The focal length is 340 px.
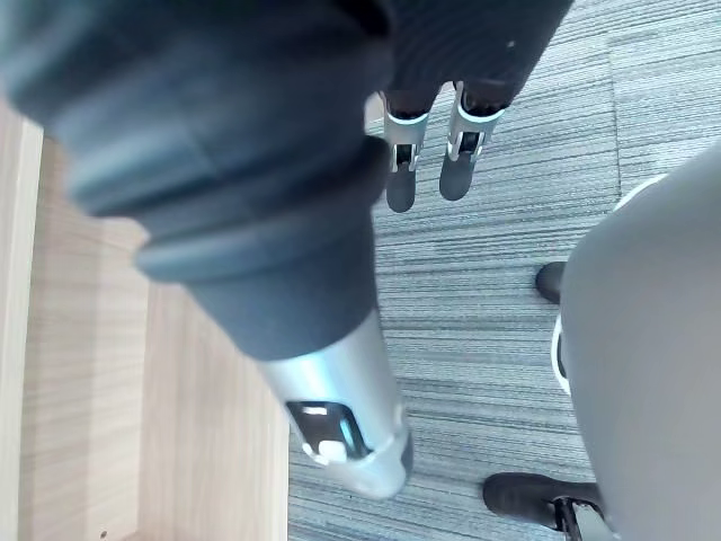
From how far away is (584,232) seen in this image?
52.6 centimetres

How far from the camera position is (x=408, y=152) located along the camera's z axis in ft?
0.531

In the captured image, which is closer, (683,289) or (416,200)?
(683,289)

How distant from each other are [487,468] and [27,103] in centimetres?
65.8

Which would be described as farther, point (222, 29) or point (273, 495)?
point (273, 495)

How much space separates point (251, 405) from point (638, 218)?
678 millimetres

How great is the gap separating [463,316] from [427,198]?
0.732ft

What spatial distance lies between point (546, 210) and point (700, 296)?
1.737 ft

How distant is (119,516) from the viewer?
28.22 inches

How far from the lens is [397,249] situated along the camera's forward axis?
2.106 feet

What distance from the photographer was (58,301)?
0.630m

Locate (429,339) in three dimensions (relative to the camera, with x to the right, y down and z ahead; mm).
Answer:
(140, 98, 605)

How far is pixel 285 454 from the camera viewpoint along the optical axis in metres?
0.684

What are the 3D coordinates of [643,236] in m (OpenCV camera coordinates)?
(0.087, -0.014, 0.100)

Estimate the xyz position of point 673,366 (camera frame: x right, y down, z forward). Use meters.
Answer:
(0.087, 0.022, 0.091)

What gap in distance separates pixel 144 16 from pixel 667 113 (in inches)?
27.54

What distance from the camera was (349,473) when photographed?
0.091m

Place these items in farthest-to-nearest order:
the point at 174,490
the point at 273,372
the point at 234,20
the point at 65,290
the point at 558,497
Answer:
the point at 174,490
the point at 65,290
the point at 558,497
the point at 273,372
the point at 234,20

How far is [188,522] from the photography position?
696 mm

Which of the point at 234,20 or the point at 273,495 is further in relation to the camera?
the point at 273,495

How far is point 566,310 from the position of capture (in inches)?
5.09

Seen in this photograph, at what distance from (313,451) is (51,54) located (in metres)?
0.090

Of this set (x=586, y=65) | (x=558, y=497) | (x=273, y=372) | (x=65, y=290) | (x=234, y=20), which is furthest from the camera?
(x=65, y=290)
